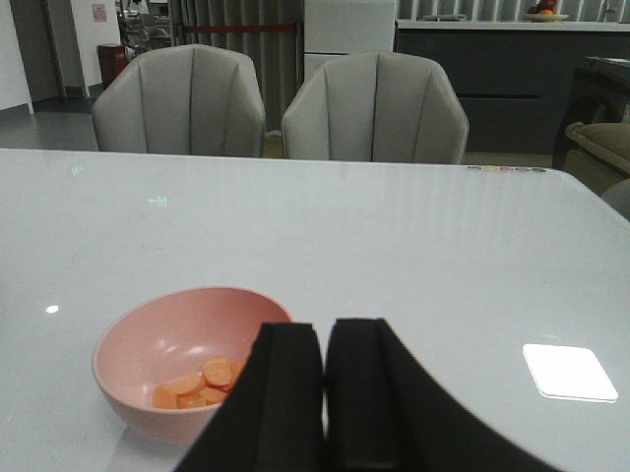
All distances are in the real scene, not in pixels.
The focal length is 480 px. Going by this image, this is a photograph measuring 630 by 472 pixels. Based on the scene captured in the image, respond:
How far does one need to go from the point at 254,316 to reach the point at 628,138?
143.6 centimetres

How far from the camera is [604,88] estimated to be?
177.0cm

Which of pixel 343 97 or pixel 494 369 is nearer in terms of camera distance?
pixel 494 369

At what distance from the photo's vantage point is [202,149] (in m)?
1.426

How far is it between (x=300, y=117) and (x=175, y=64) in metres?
0.422

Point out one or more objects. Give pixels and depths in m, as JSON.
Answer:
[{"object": "ham", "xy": [198, 384], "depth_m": 0.352}, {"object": "pink bowl", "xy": [158, 335], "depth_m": 0.382}]

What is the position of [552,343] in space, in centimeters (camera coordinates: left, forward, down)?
(-20.8, 42.3, 10.3)

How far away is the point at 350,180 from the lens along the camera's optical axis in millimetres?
816

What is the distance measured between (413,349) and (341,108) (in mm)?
994

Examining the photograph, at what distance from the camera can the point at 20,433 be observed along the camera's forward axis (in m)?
0.329

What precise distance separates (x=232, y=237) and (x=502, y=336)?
0.333 meters

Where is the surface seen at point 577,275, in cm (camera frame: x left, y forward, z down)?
(-28.9, 53.2, 5.6)

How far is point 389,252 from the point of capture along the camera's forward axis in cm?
57.8

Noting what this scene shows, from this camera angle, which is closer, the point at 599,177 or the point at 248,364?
the point at 248,364

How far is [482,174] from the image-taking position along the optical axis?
847 millimetres

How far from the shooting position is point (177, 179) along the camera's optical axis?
2.673ft

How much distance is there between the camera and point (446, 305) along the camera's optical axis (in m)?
0.476

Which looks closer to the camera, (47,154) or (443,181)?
(443,181)
